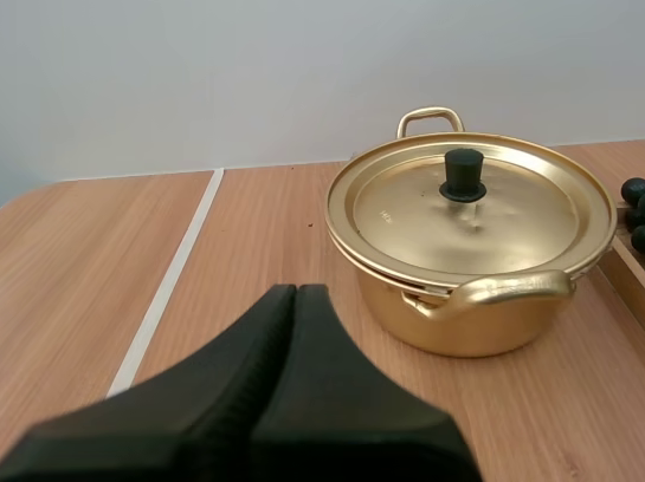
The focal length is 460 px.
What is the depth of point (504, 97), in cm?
46.3
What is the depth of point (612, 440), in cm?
22.1
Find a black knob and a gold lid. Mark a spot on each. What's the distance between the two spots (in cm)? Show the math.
Black knob: pixel (463, 187), depth ~ 26.9 cm
Gold lid: pixel (544, 215), depth ~ 25.8 cm
Offset in the image plane ~ 4.6 cm
Depth offset = 26.9 - 25.8 = 1.1 cm
Distance = sqrt(offset in the image plane**2 + depth offset**2) = sqrt(4.6**2 + 1.1**2) = 4.7 cm
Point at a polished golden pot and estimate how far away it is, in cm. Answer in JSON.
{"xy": [468, 230], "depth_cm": 25.0}
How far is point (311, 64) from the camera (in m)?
0.442
